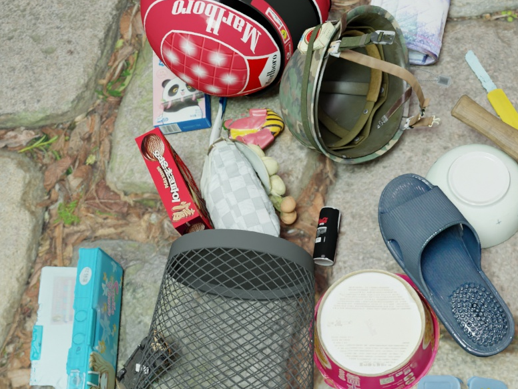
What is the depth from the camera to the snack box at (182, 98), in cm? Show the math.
Opposite edges: (154, 54), (154, 127)
Real span across the view ~ 12.0 cm
Span in the image = 127 - 54 = 73 px
Focal length ~ 610 px
Distance = focal length * real span / span in the image = 610 * 12.0 / 73 = 100.3 cm
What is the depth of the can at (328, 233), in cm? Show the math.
Opposite edges: (331, 207), (322, 266)
Real span across the view ~ 8.5 cm
Span in the image = sqrt((331 - 322)**2 + (266 - 207)**2) = 60 px
Distance = focal length * real span / span in the image = 610 * 8.5 / 60 = 86.4 cm
